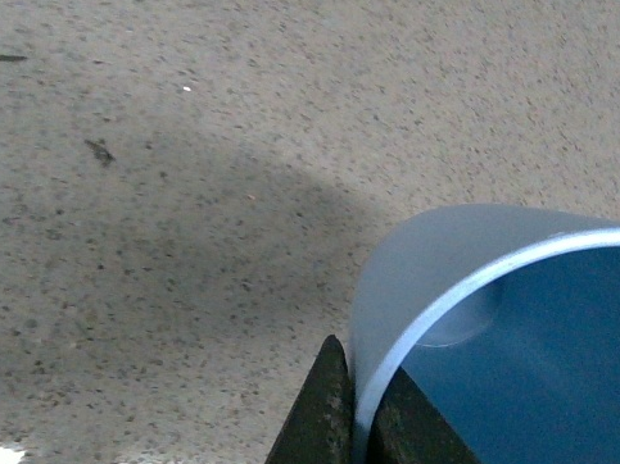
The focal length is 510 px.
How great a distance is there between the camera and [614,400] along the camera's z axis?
0.125m

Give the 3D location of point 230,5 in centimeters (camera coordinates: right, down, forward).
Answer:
(-3.8, -10.9, 25.2)

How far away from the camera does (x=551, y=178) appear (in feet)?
1.057

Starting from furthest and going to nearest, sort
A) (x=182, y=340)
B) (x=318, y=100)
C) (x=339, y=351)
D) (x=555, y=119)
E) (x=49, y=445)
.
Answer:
(x=555, y=119)
(x=318, y=100)
(x=182, y=340)
(x=49, y=445)
(x=339, y=351)

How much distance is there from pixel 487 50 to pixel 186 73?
0.189 meters

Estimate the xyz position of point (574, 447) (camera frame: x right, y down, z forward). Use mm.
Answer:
(67, 54, 126)

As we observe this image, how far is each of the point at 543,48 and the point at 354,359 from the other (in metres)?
0.328

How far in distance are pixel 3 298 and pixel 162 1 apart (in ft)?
0.481

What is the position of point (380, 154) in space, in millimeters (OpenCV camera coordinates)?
(37, -40, 271)

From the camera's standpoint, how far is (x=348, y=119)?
0.876 feet

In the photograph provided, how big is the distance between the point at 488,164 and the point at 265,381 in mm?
180

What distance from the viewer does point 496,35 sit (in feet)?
1.073

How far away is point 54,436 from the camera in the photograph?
18.3cm

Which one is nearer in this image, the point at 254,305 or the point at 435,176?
the point at 254,305

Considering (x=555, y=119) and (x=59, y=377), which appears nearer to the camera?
(x=59, y=377)

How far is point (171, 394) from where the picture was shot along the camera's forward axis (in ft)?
0.669

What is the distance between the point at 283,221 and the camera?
24.0 cm

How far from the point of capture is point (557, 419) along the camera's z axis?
0.134 m

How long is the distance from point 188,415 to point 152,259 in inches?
2.61

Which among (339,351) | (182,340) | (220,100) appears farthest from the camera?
(220,100)

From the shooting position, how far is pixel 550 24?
1.155ft

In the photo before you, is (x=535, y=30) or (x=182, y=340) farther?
(x=535, y=30)

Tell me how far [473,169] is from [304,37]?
118 millimetres
